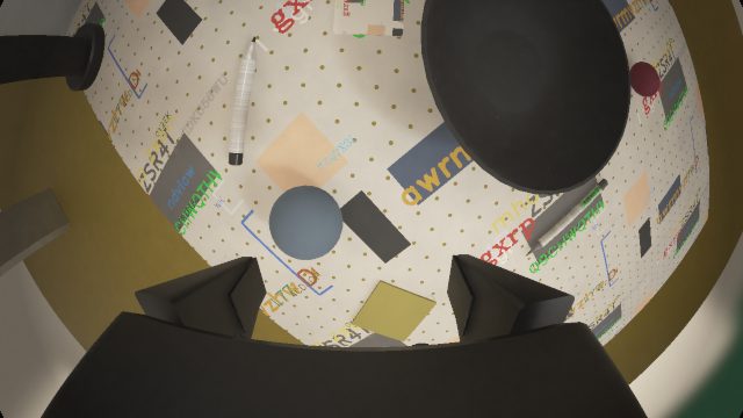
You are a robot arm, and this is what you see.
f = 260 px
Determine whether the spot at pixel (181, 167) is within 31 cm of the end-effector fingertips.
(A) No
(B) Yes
B
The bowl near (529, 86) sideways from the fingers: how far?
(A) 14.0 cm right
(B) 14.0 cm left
A
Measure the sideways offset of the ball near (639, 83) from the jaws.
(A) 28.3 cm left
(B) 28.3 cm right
B
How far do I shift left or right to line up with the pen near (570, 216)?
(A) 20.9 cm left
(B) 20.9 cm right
B
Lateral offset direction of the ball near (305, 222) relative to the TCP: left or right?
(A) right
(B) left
B
